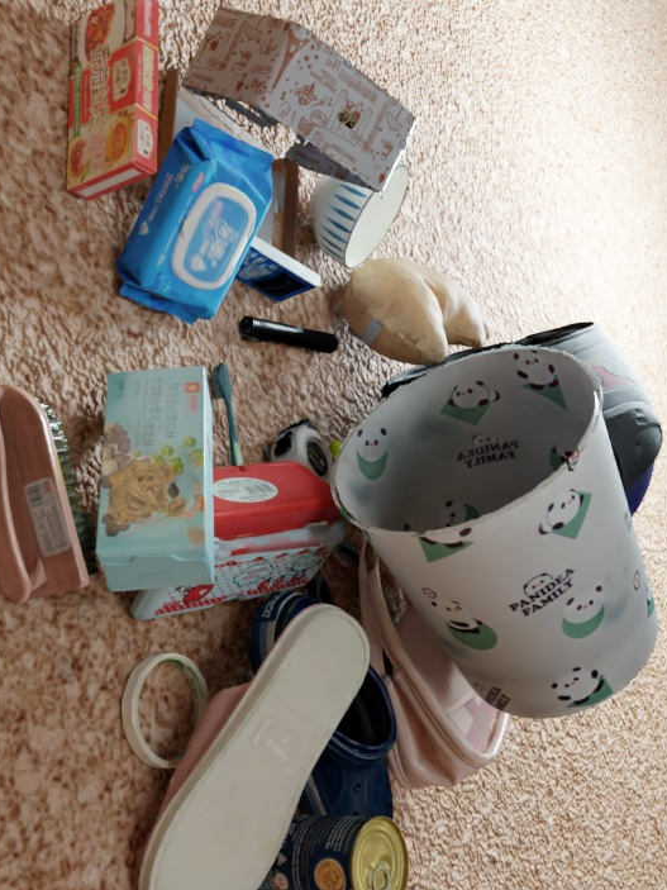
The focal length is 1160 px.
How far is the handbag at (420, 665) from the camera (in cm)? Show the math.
Edge pixels: (358, 565), (503, 743)
True size parallel to the image plane ≈ 21.9 cm
Size in the image = √((503 - 358)² + (743 - 565)²) = 230 px
Distance = focal length × true size / size in the image = 1160 × 21.9 / 230 = 110.5 cm
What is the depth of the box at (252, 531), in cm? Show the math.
Edge pixels: (138, 592), (331, 551)
True size parallel to the image plane ≈ 15.9 cm
Size in the image = √((331 - 138)² + (592 - 551)²) = 197 px
Distance = focal length × true size / size in the image = 1160 × 15.9 / 197 = 93.6 cm
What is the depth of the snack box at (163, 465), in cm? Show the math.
Edge pixels: (153, 370), (156, 589)
True size parallel to the image plane ≈ 15.7 cm
Size in the image = √((156 - 153)² + (589 - 370)²) = 219 px
Distance = focal length × true size / size in the image = 1160 × 15.7 / 219 = 83.2 cm
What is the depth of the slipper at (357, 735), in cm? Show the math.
Edge pixels: (289, 591), (367, 817)
True size parallel to the image plane ≈ 20.4 cm
Size in the image = √((367 - 289)² + (817 - 591)²) = 239 px
Distance = focal length × true size / size in the image = 1160 × 20.4 / 239 = 99.0 cm
